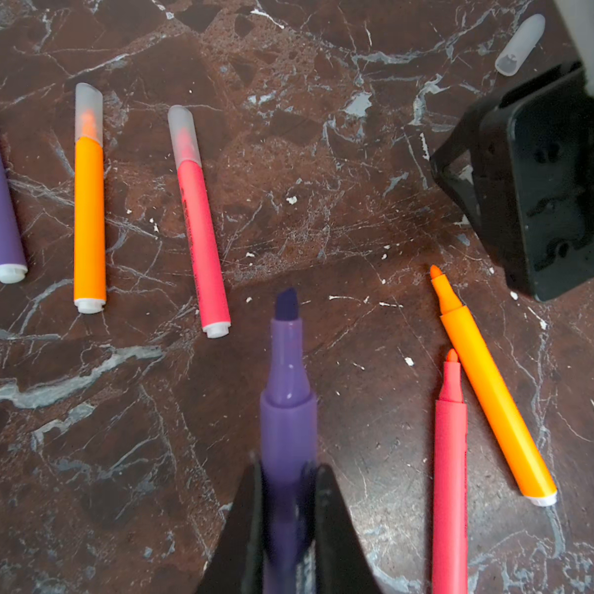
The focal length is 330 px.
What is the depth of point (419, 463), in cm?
17.7
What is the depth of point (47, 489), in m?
0.17
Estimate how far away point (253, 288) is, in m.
0.20
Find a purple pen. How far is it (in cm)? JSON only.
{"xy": [3, 240], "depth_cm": 18.9}
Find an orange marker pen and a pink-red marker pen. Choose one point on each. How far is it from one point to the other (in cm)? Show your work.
Orange marker pen: at (89, 153), depth ≈ 20.1 cm
Pink-red marker pen: at (208, 277), depth ≈ 18.5 cm
Offset in the image plane ≈ 10.4 cm
Depth offset = 20.1 − 18.5 = 1.6 cm
Straight-line distance = √(offset in the image plane² + depth offset²) = √(10.4² + 1.6²) = 10.5 cm
